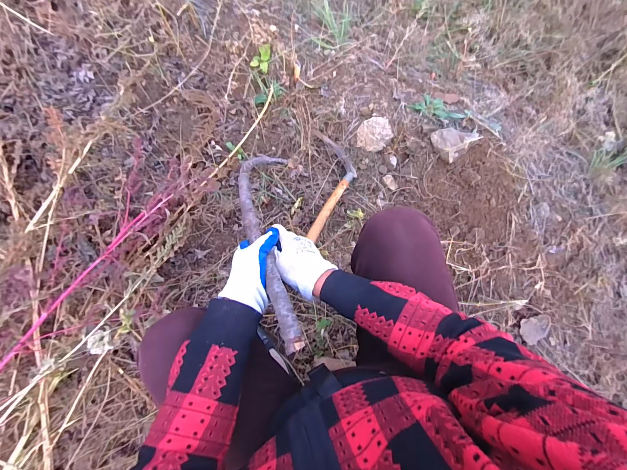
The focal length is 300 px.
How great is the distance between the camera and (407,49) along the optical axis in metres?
1.034

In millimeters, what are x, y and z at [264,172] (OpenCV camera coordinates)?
(-148, -189, 918)

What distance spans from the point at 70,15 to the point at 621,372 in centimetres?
204.4

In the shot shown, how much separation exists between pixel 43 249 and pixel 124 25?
0.778 m

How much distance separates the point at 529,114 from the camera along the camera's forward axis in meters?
1.029

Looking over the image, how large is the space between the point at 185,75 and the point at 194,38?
0.122 metres

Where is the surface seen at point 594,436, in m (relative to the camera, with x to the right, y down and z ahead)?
(0.162, 0.116, 0.169)

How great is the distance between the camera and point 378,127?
912 millimetres

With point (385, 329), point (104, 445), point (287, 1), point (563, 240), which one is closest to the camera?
point (385, 329)

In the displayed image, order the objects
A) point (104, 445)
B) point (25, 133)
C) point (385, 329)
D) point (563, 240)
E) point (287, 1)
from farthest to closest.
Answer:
point (287, 1) → point (25, 133) → point (563, 240) → point (104, 445) → point (385, 329)

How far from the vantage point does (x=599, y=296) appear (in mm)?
846

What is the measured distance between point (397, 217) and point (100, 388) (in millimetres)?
848

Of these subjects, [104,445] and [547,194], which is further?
[547,194]

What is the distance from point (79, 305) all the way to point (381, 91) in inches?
41.09

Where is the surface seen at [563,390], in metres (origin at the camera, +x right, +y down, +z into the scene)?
(0.179, 0.111, 0.211)

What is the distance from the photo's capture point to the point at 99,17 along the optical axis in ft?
3.345

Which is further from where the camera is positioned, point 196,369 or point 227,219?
point 227,219

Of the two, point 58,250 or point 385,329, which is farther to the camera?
point 58,250

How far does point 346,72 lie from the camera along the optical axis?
0.967m

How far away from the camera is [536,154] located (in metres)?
0.976

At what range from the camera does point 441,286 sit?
45.4 cm

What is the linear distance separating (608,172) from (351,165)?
32.05 inches

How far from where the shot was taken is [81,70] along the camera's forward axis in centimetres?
105.0
